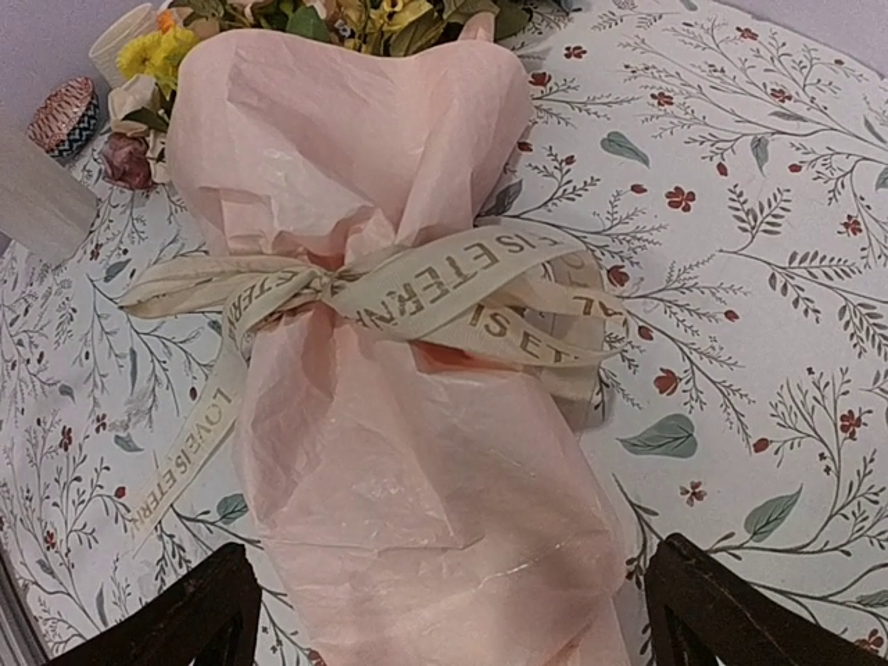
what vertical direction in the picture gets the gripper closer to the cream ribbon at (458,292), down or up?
Up
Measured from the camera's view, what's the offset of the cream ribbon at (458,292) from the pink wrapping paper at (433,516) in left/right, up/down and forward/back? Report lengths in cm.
0.8 centimeters right / 7.5 centimeters up / 1.2 centimeters back
